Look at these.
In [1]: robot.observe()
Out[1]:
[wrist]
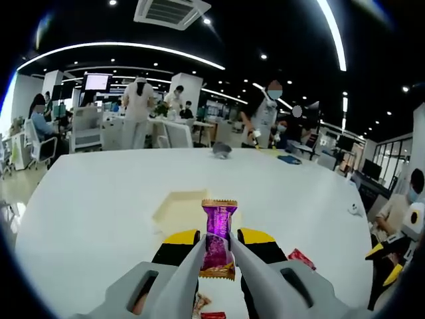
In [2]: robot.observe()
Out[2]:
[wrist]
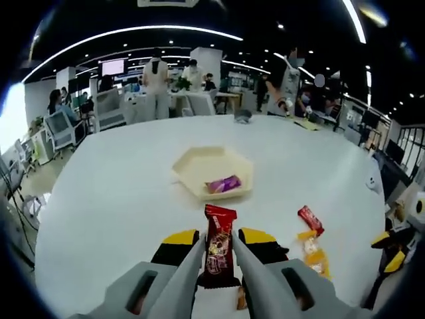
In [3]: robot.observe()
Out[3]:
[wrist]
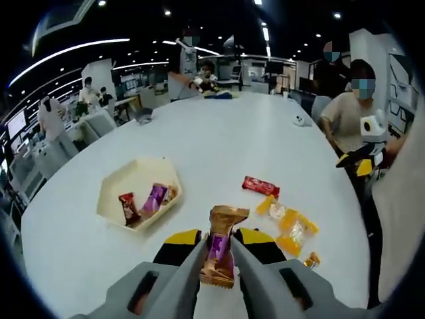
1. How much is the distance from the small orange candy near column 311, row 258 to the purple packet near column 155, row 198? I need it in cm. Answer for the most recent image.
Roughly 30.4 cm.
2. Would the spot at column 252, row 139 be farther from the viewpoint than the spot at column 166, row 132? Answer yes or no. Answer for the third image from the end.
yes
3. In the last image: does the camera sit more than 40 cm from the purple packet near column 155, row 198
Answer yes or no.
no
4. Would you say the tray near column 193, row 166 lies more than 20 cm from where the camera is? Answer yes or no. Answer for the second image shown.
yes
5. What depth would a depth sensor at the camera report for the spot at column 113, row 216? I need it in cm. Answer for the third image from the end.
Roughly 26.0 cm.
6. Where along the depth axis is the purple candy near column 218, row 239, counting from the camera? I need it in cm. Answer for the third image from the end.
Roughly 9.8 cm from the viewpoint.
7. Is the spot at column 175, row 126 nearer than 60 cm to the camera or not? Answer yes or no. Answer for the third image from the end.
no
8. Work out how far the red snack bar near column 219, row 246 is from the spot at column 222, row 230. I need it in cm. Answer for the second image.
1.7 cm
